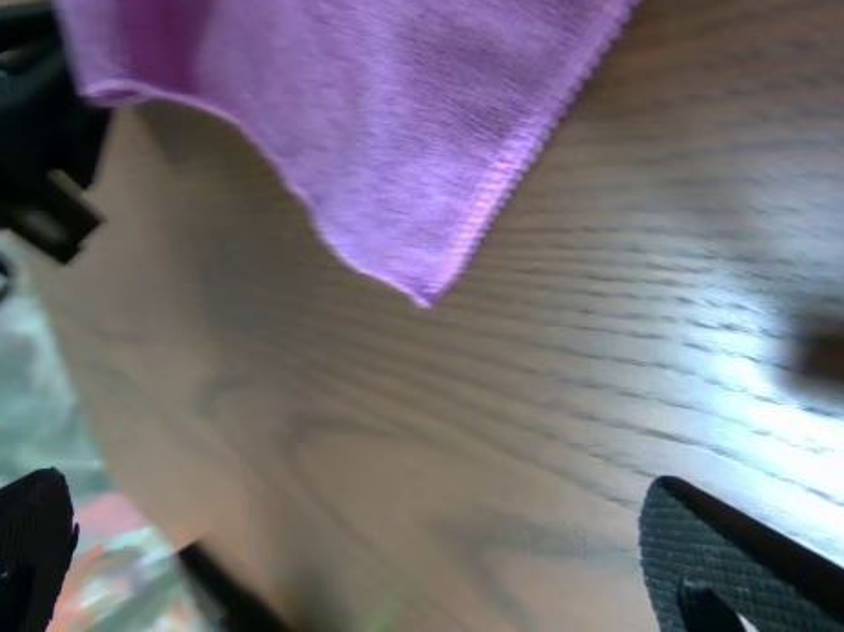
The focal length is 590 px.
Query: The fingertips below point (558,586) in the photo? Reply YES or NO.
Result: NO
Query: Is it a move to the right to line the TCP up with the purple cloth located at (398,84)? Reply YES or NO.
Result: YES
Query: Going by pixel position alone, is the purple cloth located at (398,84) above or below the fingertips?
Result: Above
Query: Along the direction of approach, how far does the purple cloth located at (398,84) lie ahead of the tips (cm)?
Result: About 7.9 centimetres
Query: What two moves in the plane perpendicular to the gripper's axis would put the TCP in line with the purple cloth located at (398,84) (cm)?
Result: Right: 1.1 centimetres and up: 6.0 centimetres
